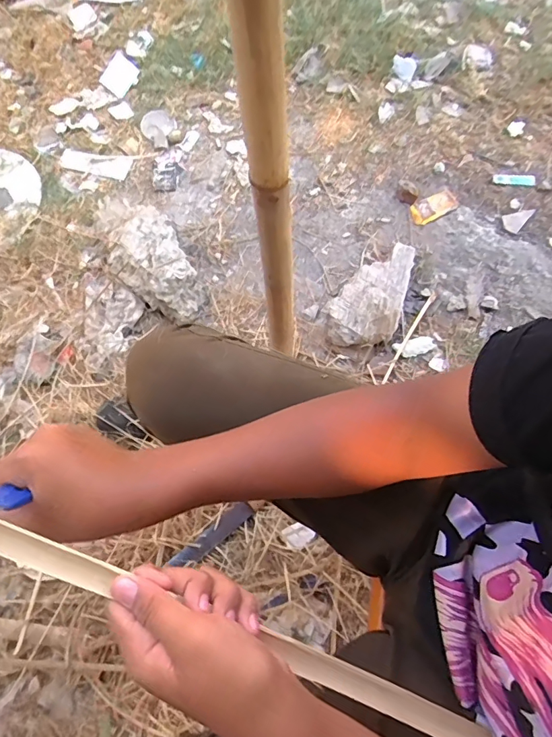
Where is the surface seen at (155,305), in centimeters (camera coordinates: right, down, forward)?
(-25.7, -13.4, 97.1)

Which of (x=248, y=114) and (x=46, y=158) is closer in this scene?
(x=248, y=114)

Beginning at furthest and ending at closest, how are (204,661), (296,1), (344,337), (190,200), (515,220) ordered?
(296,1) → (190,200) → (515,220) → (344,337) → (204,661)

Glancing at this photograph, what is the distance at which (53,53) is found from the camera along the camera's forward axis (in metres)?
1.330

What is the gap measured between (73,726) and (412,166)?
4.175ft

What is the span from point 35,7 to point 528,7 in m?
1.422

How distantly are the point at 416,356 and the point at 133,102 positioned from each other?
3.400ft

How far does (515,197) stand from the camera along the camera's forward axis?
1.058m

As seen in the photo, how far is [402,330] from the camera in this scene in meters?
0.946

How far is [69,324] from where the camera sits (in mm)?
994

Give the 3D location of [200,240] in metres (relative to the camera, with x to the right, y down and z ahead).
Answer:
(-0.180, -0.302, 1.084)

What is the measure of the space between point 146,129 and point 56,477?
3.868ft

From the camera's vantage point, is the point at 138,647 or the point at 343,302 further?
the point at 343,302

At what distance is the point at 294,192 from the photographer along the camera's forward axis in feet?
3.655

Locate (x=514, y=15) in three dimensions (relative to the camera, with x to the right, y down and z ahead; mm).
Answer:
(641, -946, 1227)

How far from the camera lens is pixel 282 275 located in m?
0.648

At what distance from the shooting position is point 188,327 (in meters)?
0.440

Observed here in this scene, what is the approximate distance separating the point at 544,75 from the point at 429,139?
0.326m

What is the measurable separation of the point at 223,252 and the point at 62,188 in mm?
460

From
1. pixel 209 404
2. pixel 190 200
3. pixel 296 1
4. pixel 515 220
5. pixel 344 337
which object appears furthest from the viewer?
pixel 296 1

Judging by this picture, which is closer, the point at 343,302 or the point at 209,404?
the point at 209,404

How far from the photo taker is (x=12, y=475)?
30.4 cm

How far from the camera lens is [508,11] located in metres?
1.246
